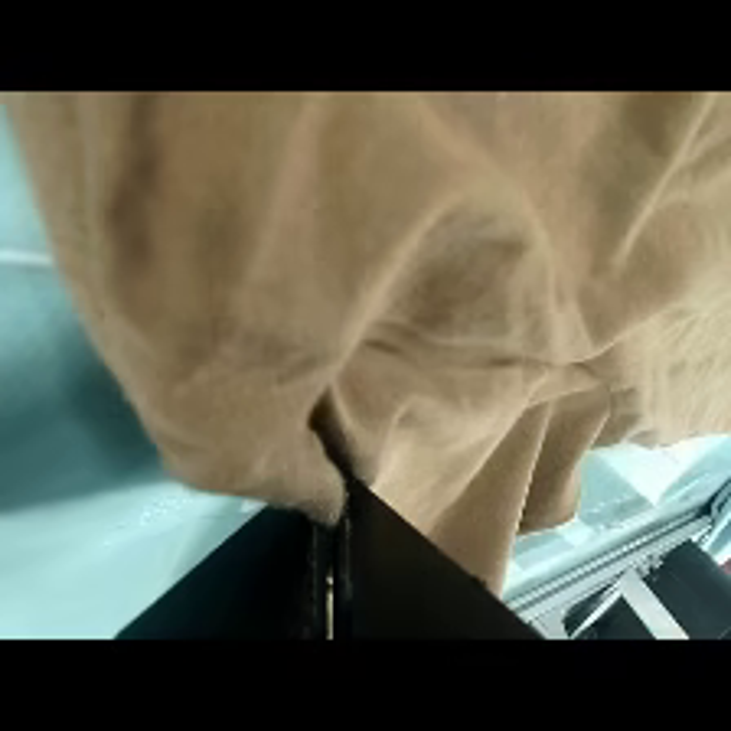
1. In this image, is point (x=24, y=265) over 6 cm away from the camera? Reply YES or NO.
YES
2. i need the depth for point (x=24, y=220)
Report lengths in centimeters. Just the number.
8.9
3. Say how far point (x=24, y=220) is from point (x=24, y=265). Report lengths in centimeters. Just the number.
0.6
